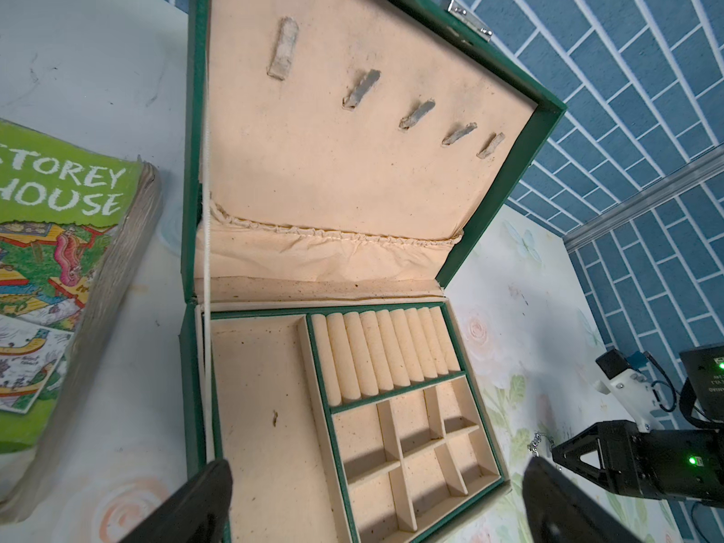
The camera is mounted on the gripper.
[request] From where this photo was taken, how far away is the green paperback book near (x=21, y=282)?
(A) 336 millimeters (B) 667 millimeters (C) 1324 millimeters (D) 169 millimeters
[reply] (D) 169 millimeters
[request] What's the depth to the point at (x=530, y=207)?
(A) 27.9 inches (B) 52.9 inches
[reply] (A) 27.9 inches
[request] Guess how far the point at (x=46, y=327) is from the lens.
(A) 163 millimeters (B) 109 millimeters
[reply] (A) 163 millimeters
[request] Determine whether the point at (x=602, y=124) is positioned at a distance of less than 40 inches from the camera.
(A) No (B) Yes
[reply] (B) Yes
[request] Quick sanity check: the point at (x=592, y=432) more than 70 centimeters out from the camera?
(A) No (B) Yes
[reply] (A) No
